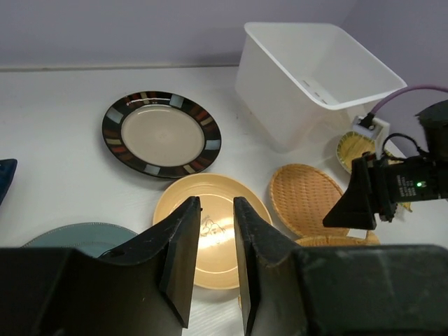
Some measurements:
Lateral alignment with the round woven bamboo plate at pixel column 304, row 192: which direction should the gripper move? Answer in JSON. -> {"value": "right"}
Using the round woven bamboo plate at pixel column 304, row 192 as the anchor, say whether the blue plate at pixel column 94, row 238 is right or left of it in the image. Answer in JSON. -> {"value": "left"}
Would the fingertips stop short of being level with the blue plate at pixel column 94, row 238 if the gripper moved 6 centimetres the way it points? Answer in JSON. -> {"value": true}
